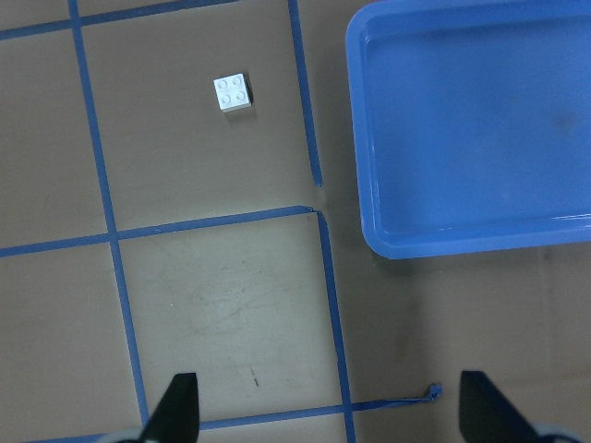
Width across the white block at [233, 96], please. (in cm) Just the number.

3.4

